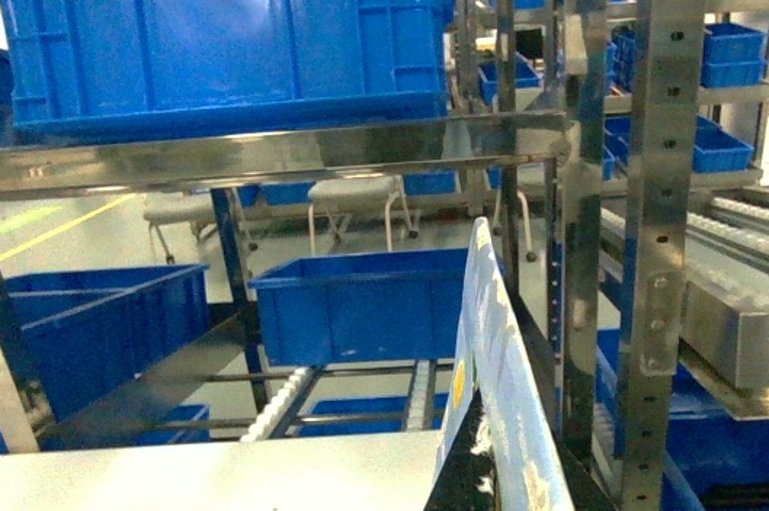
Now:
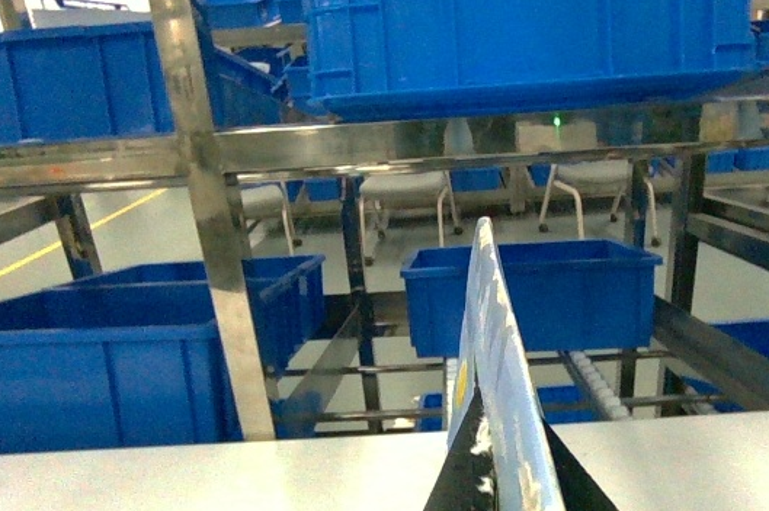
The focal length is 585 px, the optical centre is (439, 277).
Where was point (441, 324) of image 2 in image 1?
[290, 333]
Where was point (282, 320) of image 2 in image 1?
[128, 329]
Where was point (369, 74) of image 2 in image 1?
[67, 101]
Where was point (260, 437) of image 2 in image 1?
[23, 450]
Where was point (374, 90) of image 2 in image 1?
[72, 116]
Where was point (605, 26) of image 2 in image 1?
[288, 52]
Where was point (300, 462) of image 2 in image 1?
[47, 475]
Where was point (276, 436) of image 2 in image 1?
[41, 448]
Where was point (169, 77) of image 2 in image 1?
out of view
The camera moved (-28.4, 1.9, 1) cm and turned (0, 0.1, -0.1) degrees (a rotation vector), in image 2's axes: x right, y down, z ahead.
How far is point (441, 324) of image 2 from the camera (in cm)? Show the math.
Match in image 1: (290, 333)
Lens distortion: small
Without the rotation = (290, 333) rotated by (0, -0.1, 0.1) degrees = (289, 333)
Shift in x = 289 - 441 = -152 px
Pixels from centre = 289 - 439 = -150 px
Depth = (focal length * move right - pixels from centre * move ahead) / shift = (585 * (-28.4) - (-150) * 1) / (-152) = (-16614 - (-150)) / (-152) = -16464 / (-152) = 108.3 cm
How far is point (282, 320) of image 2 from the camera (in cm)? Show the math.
Match in image 1: (128, 329)
Lens distortion: small
Without the rotation = (128, 329) rotated by (0, -0.1, 0.1) degrees = (127, 329)
Shift in x = 127 - 282 = -155 px
Pixels from centre = 127 - 439 = -312 px
Depth = (focal length * move right - pixels from centre * move ahead) / shift = (585 * (-28.4) - (-312) * 1) / (-155) = (-16614 - (-312)) / (-155) = -16302 / (-155) = 105.2 cm
